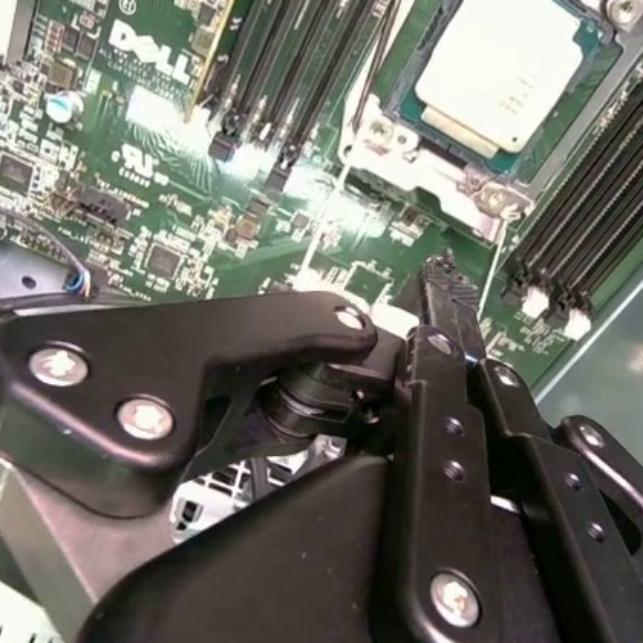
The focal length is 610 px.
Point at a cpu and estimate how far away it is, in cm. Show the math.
Location: (512, 66)
Opposite edges: (444, 31), (556, 100)
Apparent span = √((556 - 444)² + (100 - 31)²) = 132 px
True span ≈ 4.2 cm
Distance from the camera = focal length × true span / apparent span = 610 × 4.2 / 132 = 19.4 cm
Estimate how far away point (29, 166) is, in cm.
21.4
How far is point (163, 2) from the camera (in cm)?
18.7
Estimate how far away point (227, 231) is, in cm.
22.8
